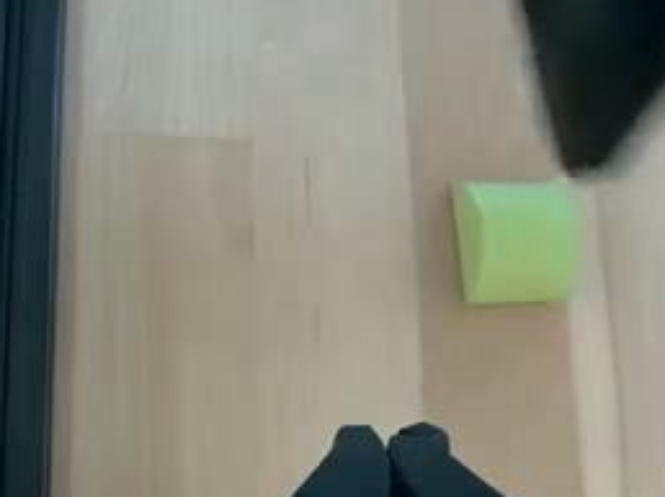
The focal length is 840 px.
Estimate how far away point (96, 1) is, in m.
0.242
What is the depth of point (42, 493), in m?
0.206
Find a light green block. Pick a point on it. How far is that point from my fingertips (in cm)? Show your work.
Where the fingertips would meet: at (383, 464), depth ≈ 11.0 cm
Light green block: at (514, 217), depth ≈ 23.9 cm
Ahead = object depth − fingertip depth = 23.9 − 11.0 = 12.9 cm
Right of the fingertips ≈ 4.9 cm
Down from the fingertips ≈ -4.8 cm
Distance = √(ahead² + right² + down²) = √(12.9² + 4.9² + (-4.8)²) = 14.6 cm
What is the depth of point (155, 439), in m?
0.218
